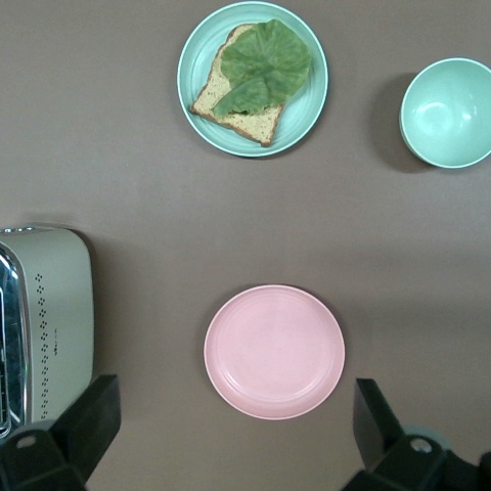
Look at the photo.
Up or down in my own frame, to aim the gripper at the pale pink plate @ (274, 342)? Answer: Down.
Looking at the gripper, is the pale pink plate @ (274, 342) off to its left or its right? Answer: Right.
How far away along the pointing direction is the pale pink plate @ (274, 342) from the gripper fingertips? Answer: Approx. 41 centimetres.
